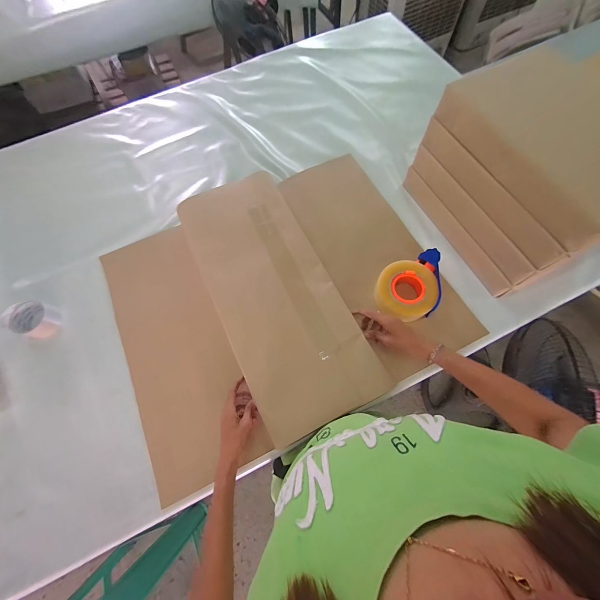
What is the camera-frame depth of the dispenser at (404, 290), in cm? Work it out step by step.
Opposite edges: (420, 253), (420, 319)
Actual span across the view: about 15.2 cm
Apparent span = 319 - 253 = 66 px
Focal length: about 270 px
Distance from the camera = focal length * actual span / apparent span = 270 * 15.2 / 66 = 62.2 cm
